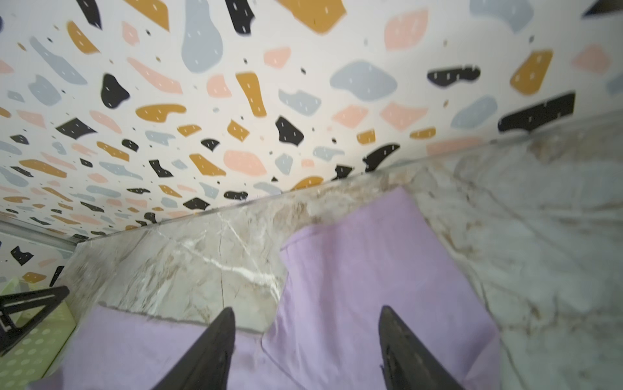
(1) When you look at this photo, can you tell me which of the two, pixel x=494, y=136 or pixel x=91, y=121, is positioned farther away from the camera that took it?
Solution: Pixel x=91, y=121.
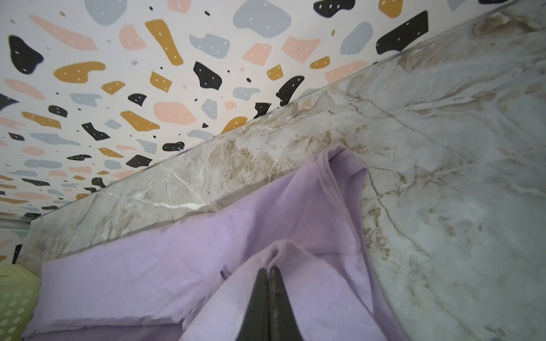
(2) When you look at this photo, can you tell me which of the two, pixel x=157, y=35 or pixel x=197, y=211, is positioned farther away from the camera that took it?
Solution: Pixel x=197, y=211.
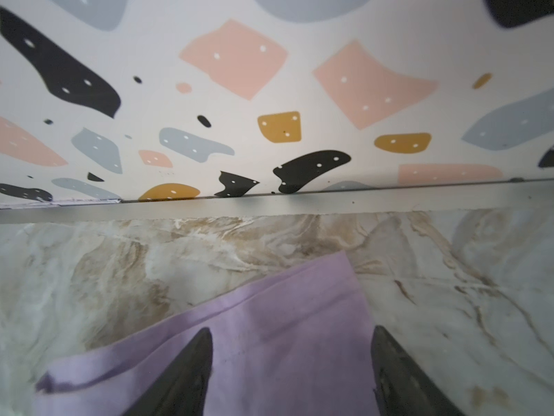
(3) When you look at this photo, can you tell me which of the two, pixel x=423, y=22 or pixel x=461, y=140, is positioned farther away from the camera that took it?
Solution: Pixel x=461, y=140.
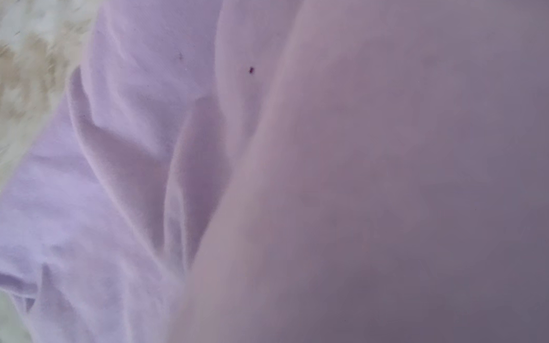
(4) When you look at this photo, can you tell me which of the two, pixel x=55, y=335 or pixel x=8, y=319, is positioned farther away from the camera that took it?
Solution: Pixel x=8, y=319.
